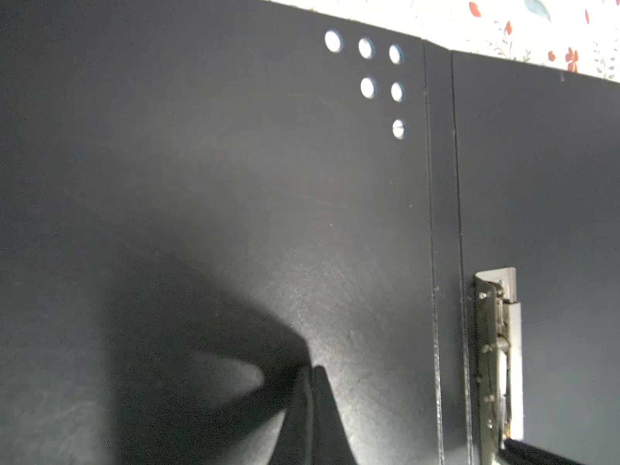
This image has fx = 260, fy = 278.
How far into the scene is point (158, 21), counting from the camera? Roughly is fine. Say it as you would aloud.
eight centimetres
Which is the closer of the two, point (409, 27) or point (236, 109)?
point (236, 109)
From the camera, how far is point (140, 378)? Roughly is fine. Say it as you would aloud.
eight centimetres
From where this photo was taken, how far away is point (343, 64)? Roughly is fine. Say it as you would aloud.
ten centimetres
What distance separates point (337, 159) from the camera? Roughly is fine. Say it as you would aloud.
ten centimetres
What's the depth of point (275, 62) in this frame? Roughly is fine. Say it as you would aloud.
nine centimetres
